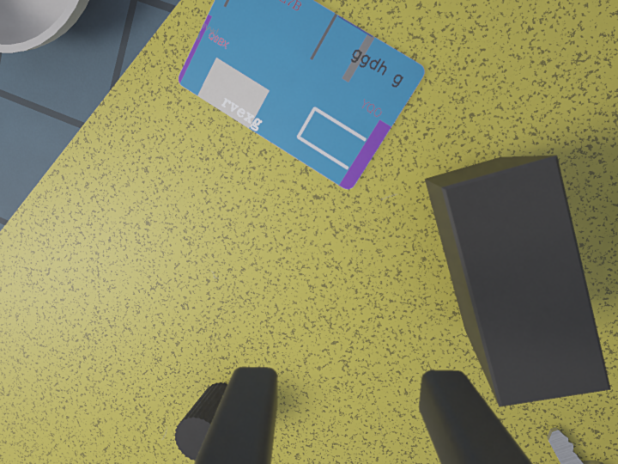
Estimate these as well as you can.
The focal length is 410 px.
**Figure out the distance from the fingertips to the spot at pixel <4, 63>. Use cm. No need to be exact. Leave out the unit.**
21

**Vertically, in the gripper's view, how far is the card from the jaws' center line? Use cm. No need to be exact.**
up 7

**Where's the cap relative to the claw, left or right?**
left

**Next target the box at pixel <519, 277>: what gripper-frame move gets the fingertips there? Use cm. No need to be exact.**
right 5, up 2, forward 2

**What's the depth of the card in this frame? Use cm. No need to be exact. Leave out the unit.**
16

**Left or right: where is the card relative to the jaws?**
left

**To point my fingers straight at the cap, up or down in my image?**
down

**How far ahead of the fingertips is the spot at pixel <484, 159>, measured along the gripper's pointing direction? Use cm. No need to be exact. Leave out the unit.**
8

